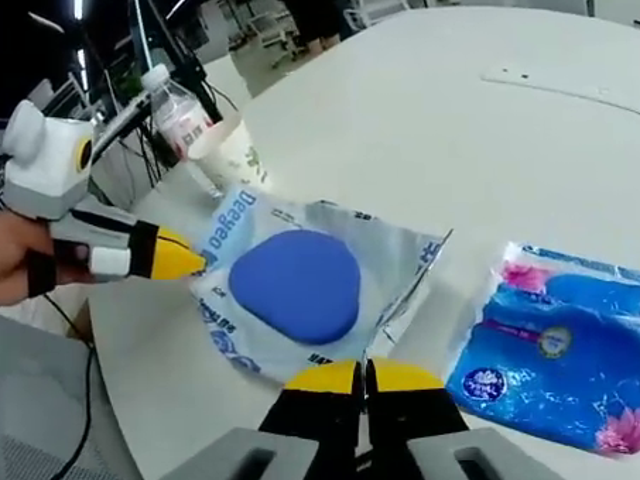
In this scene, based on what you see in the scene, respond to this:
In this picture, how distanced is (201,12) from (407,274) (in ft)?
18.490

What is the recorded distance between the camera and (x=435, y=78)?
34.8cm

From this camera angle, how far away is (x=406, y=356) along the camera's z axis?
15.5 cm

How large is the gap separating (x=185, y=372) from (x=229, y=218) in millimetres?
135

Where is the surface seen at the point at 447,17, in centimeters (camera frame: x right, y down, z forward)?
(32.3, -59.9, 58.0)

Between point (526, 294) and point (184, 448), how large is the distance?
24.4 centimetres

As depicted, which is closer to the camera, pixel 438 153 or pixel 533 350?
pixel 533 350

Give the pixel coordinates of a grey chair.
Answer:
(31, 390)

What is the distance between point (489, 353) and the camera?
12.8 cm

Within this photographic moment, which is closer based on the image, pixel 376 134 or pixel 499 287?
pixel 499 287

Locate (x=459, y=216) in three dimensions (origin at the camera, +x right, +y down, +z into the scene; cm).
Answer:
(10.0, -1.6, 19.8)

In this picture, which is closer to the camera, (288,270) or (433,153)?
(288,270)

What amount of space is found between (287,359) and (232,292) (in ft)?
0.244

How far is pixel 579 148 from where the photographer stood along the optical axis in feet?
0.594

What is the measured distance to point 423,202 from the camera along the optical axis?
220 millimetres

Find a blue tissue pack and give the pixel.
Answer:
[575,355]

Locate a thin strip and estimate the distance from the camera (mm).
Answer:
[591,93], 211 mm

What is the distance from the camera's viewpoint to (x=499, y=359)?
124 millimetres

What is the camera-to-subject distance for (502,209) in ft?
0.607

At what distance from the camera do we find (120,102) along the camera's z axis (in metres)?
1.071
